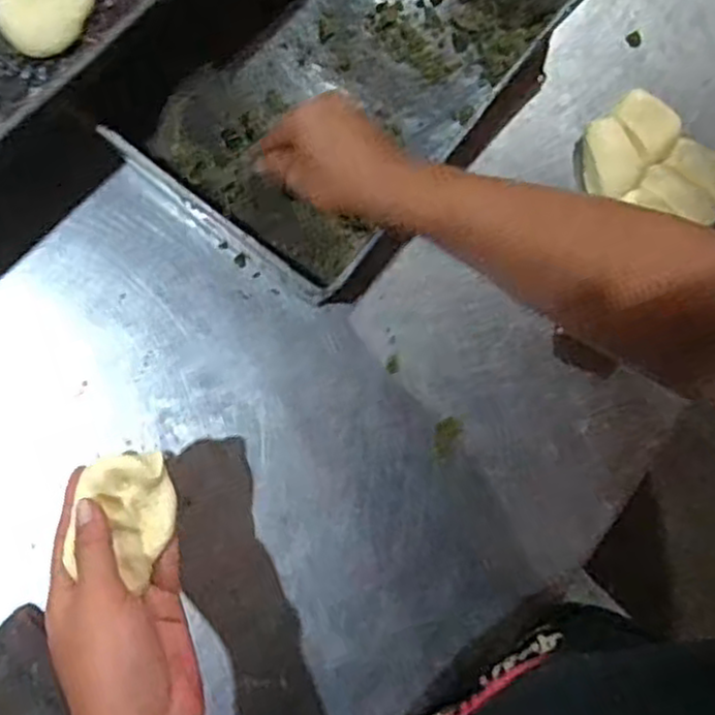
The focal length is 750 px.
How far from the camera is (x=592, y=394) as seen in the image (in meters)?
0.62

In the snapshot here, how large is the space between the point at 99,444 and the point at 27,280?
0.14 meters

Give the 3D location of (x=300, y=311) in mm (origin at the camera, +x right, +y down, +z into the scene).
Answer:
(-48, -38, 600)

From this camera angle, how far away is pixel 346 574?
0.59 metres

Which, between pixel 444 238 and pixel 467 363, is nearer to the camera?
pixel 444 238

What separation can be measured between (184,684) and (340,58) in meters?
0.48

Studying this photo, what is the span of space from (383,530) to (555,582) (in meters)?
0.13

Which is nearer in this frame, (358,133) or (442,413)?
(358,133)

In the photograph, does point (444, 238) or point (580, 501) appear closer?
point (444, 238)

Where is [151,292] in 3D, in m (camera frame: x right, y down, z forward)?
(-0.167, -0.053, 0.587)

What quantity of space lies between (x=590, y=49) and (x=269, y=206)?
12.36 inches

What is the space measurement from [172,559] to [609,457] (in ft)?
1.15

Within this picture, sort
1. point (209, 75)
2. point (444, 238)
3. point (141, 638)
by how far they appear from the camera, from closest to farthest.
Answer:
1. point (141, 638)
2. point (444, 238)
3. point (209, 75)

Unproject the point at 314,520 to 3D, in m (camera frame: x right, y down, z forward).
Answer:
(-0.036, 0.121, 0.592)

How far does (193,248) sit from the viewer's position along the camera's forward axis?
1.939 ft

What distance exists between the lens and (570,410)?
622mm

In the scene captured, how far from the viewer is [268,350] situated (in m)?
0.60

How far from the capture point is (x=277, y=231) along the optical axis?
1.972ft

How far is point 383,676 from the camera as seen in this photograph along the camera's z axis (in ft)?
1.96

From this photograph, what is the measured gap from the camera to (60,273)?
1.888 ft

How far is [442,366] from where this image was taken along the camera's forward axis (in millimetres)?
612

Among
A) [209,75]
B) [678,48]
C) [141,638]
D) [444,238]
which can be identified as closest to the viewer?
[141,638]

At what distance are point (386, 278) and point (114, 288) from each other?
8.61 inches
